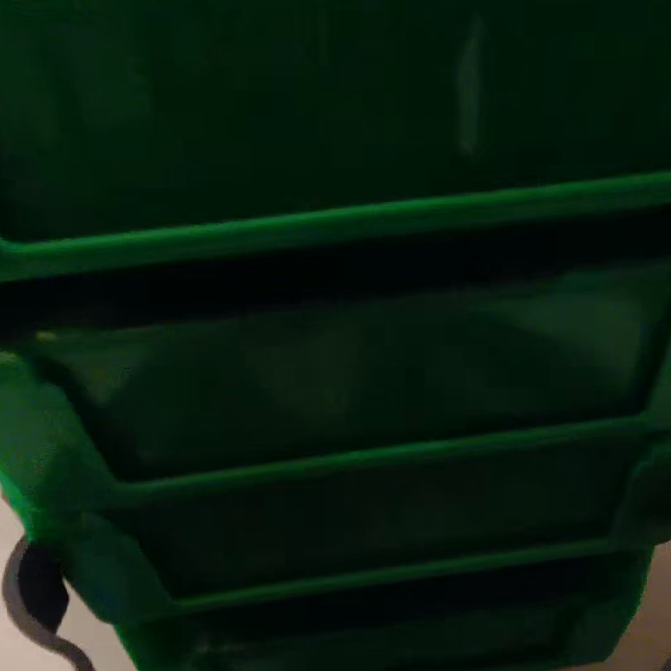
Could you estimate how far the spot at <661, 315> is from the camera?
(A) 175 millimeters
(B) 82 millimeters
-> (B) 82 millimeters
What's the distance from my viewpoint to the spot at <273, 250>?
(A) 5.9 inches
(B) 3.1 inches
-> (B) 3.1 inches
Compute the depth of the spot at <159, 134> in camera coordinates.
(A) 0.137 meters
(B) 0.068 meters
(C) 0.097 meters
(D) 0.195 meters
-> (B) 0.068 meters
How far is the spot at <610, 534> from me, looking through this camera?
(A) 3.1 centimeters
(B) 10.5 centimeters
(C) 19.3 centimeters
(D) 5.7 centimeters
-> (B) 10.5 centimeters
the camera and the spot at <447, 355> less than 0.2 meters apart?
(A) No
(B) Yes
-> (B) Yes
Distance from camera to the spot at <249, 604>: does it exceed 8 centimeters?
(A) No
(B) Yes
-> (B) Yes
